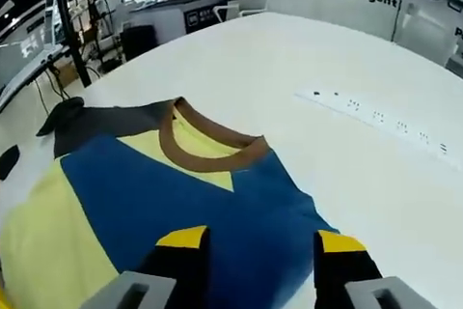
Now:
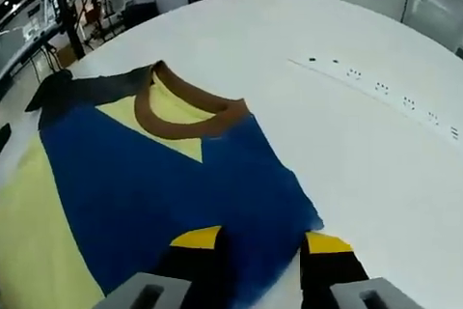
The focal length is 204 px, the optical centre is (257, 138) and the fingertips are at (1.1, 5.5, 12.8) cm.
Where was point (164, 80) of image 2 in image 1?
[185, 116]
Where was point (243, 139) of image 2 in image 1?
[268, 172]
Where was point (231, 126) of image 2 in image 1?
[256, 160]
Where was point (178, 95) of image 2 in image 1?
[202, 130]
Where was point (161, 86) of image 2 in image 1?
[183, 121]
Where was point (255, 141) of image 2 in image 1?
[278, 174]
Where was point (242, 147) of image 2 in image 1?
[267, 179]
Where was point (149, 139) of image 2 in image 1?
[178, 171]
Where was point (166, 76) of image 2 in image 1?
[187, 112]
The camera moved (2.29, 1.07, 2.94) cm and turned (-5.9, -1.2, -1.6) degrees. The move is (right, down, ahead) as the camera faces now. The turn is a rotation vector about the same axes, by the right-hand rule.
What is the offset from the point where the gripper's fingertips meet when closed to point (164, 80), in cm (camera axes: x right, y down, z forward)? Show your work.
Match in image 1: (185, 116)
Lens distortion: too large to triangulate
Depth ≈ 20.8 cm
Right of the camera ≈ -10.6 cm
Down from the camera ≈ -6.6 cm
From the fingertips = (right, down, depth) - fingertips = (-10.6, -6.6, 20.8) - (1.1, 5.5, 12.8) = (-11.7, -12.1, 8.0) cm
Between the fingers? no
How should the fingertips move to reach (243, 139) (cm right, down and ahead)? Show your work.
Match in image 1: (268, 172)
Lens distortion: small
With the camera's turn undone = (268, 172) rotated by (5.9, 1.2, 1.6) degrees = (271, 151)
Disparity in x = 271 - 243 = 28 px
Pixels from centre = 271 - 257 = 14 px
Depth = (focal length * move right - pixels from centre * move ahead) / disparity = (204 * 2.29 - 14 * 2.94) / 28 = (467.16 - 41.16) / 28 = 426 / 28 = 15.2 cm
Right of the camera = (x - centre x) * depth / focal length = (243 - 257) * 15.2 / 204 = -1.0 cm
Down from the camera = (y - centre y) * depth / focal length = (139 - 138) * 15.2 / 204 = 0.1 cm
From the fingertips = (right, down, depth) - fingertips = (-1.0, 0.1, 15.2) - (1.1, 5.5, 12.8) = (-2.1, -5.4, 2.4) cm
Between the fingers? no
